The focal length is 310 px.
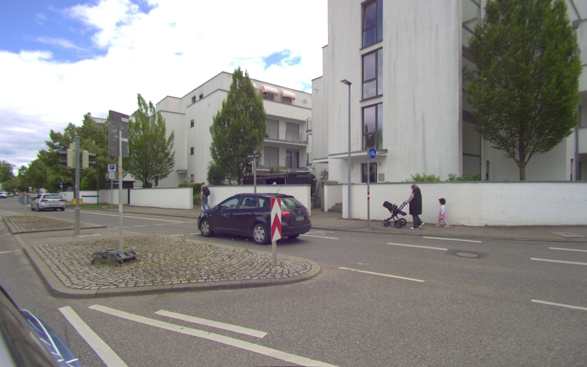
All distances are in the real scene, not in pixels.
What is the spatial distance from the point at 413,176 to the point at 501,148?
184 inches

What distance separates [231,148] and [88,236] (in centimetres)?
1200

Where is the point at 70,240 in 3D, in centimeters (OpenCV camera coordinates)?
(-660, 170, 920)

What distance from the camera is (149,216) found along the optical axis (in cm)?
1995

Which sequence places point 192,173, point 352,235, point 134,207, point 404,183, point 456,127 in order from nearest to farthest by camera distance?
point 352,235 → point 456,127 → point 404,183 → point 134,207 → point 192,173

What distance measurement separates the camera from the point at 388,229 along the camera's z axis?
1093 cm

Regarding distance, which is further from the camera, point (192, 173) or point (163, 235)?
point (192, 173)

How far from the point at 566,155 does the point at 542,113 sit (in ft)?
12.3

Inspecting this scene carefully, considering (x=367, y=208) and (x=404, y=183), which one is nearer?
(x=367, y=208)

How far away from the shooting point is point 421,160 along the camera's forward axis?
1436 centimetres

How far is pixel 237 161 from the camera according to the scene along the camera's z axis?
21.4 m

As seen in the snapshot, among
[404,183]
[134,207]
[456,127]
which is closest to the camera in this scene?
[456,127]

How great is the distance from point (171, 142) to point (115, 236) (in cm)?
2188

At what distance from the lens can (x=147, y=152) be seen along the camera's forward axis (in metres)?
28.9

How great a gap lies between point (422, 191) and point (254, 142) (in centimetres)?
1300

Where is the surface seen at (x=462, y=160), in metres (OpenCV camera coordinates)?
(7.50, -0.91, 13.18)

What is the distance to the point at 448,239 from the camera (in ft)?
29.7

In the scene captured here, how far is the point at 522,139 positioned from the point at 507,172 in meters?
1.90

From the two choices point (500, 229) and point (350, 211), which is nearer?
point (500, 229)

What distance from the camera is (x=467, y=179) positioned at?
11618 millimetres

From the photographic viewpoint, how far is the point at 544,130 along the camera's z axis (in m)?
12.1

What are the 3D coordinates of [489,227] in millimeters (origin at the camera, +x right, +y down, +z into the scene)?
(7059, 1534, 10734)

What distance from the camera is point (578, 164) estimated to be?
1431cm
